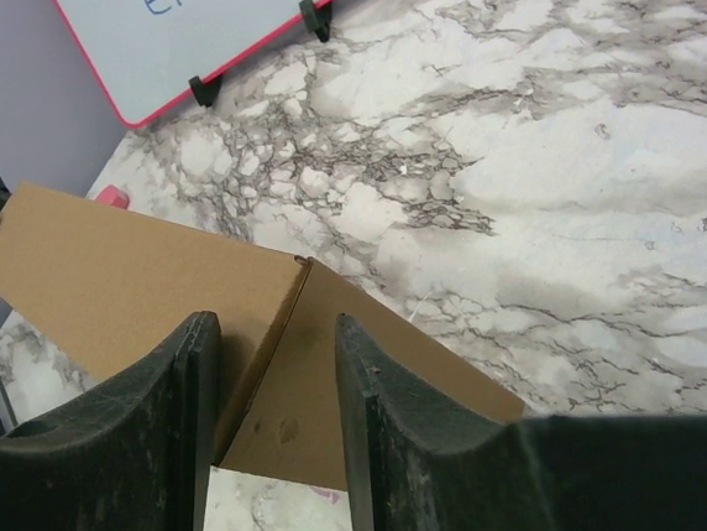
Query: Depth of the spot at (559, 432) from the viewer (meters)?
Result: 0.034 m
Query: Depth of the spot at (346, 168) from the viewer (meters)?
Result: 0.424 m
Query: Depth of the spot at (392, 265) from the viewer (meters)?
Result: 0.361 m
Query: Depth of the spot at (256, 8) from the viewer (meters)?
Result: 0.517 m
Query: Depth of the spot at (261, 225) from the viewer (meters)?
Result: 0.452 m
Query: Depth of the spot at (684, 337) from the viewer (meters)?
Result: 0.257 m
